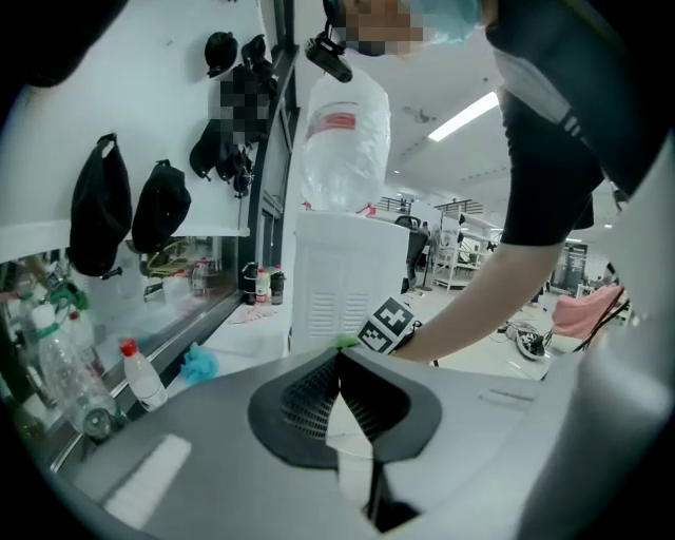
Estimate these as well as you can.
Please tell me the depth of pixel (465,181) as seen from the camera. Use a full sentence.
Seen from the camera, pixel (465,181) lies at a depth of 131.0 in.

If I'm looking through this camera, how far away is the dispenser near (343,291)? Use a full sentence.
The range from the camera to the dispenser near (343,291) is 14.3 in.

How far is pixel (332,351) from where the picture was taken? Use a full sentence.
The camera is separated from pixel (332,351) by 3.8 in.

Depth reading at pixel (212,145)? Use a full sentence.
In this image, the depth of pixel (212,145) is roughly 14.7 in.

